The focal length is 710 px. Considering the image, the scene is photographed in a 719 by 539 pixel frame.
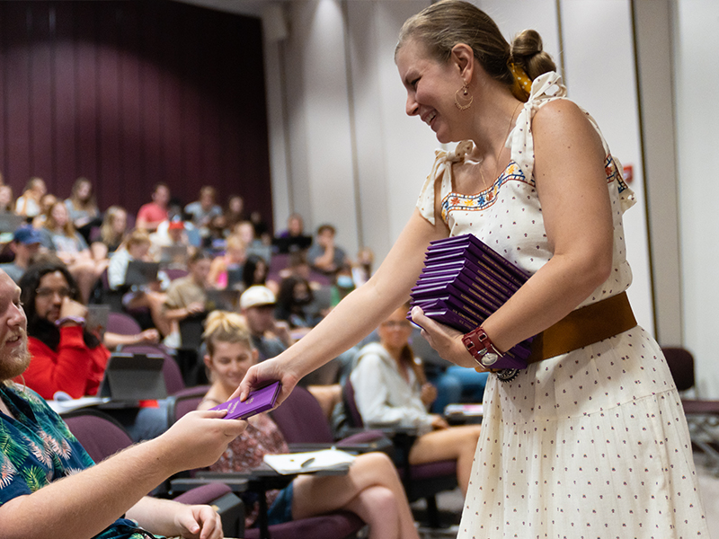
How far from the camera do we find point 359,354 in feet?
12.9

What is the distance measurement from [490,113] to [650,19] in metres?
4.46

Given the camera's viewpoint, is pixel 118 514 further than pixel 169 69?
No

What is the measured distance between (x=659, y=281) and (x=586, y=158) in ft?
15.3

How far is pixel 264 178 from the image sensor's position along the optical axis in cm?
1220

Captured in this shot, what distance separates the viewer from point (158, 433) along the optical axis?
3041 mm

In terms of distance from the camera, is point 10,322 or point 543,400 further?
point 10,322

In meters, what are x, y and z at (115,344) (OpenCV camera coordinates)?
(-1.64, 0.50, 4.75)

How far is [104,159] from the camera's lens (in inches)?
422

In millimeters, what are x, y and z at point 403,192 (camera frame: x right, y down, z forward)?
(426, -736, 6807)

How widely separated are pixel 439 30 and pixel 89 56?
10673 mm

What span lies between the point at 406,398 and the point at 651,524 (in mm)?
2876

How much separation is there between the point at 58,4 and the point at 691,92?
8.85 m

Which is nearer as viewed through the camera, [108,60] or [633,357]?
[633,357]

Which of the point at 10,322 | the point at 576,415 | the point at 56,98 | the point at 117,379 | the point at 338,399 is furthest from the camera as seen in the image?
the point at 56,98

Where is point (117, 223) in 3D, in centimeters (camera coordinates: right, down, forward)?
(-286, -55, 833)

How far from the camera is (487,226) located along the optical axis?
45.9 inches

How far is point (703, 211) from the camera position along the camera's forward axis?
17.5ft

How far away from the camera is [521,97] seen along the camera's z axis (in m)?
1.25

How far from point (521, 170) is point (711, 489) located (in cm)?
401

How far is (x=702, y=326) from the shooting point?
539cm

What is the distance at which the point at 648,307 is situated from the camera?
5.00 meters

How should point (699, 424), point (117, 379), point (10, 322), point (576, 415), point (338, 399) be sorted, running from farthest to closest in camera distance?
point (699, 424), point (338, 399), point (117, 379), point (10, 322), point (576, 415)
